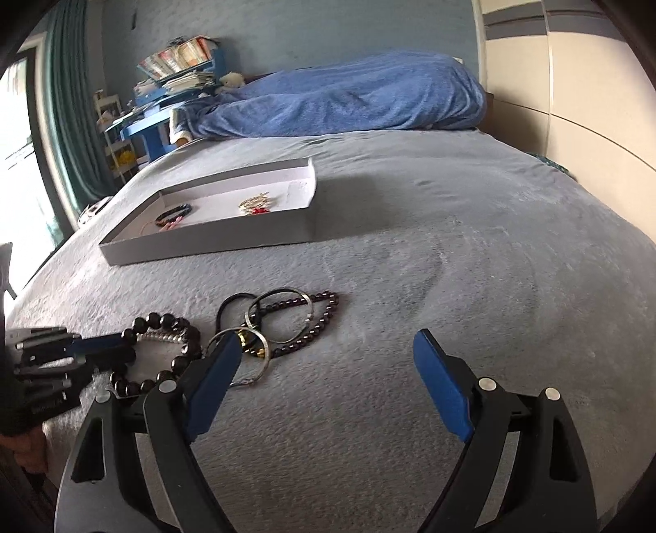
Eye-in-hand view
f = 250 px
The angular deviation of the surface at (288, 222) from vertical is 2 degrees.
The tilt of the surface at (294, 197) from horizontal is 3 degrees.
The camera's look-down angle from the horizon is 38 degrees.
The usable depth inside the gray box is 1.4in.
